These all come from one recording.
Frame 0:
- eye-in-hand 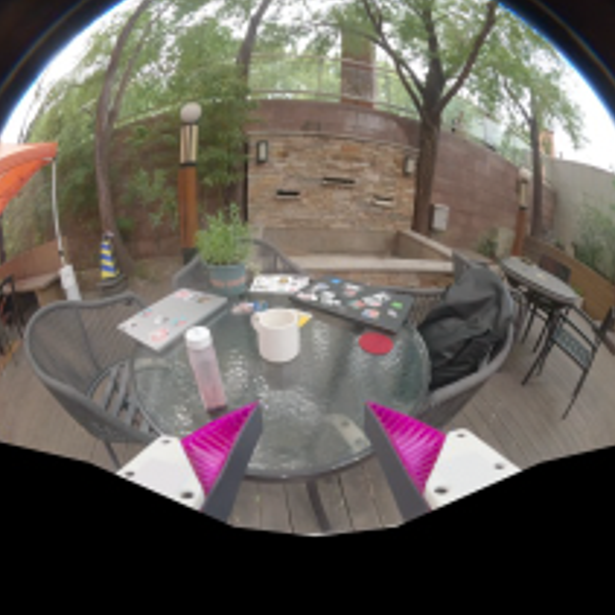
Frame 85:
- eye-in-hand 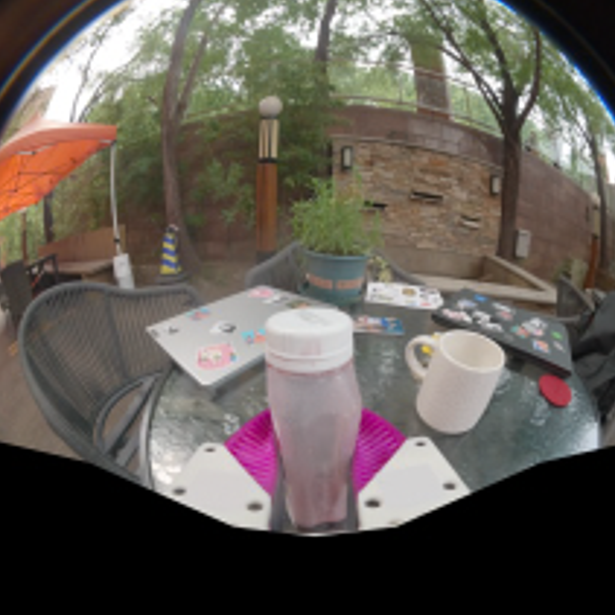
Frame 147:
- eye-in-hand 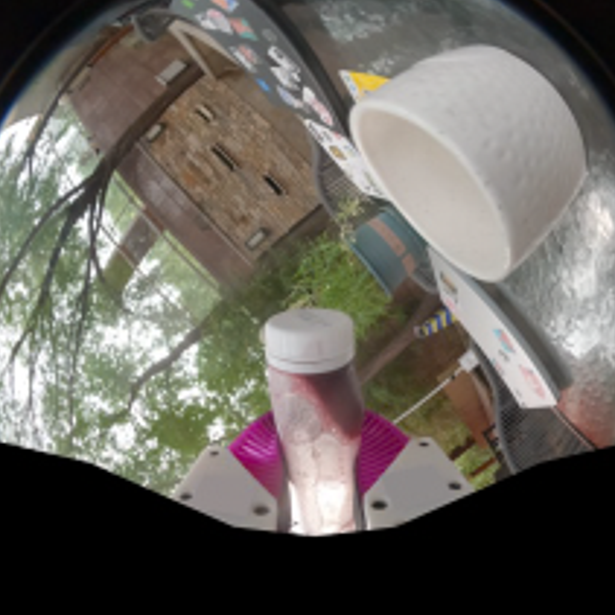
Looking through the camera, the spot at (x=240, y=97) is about 2.25 m away.
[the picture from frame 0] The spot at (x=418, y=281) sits 2.30 m from the camera.
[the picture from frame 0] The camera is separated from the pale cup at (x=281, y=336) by 0.55 m.
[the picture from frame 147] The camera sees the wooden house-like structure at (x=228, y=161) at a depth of 2.65 m.
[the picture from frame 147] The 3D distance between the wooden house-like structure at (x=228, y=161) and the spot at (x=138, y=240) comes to 1.72 m.
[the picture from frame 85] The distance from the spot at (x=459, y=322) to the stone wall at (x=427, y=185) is 3.04 m.
